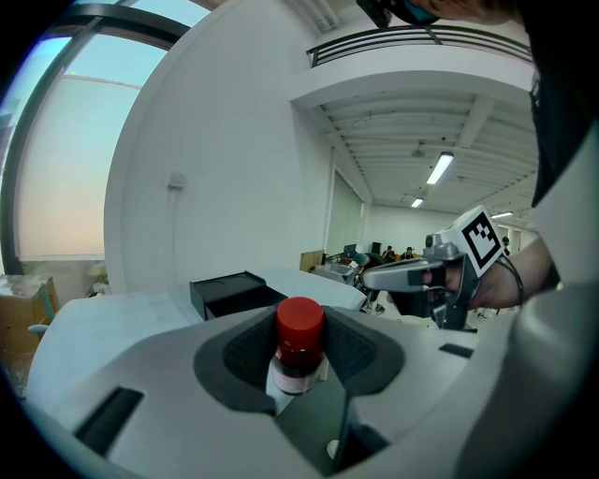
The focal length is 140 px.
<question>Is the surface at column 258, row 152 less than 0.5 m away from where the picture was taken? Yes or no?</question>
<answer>no</answer>
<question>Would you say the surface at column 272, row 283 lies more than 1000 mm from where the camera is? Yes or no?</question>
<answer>no</answer>
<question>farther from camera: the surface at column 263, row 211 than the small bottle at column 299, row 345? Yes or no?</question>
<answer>yes</answer>
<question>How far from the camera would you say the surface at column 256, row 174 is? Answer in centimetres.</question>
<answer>100.7 cm</answer>
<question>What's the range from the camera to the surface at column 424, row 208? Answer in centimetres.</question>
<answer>401.4 cm</answer>
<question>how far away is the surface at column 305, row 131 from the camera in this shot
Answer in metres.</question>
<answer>1.392 m</answer>
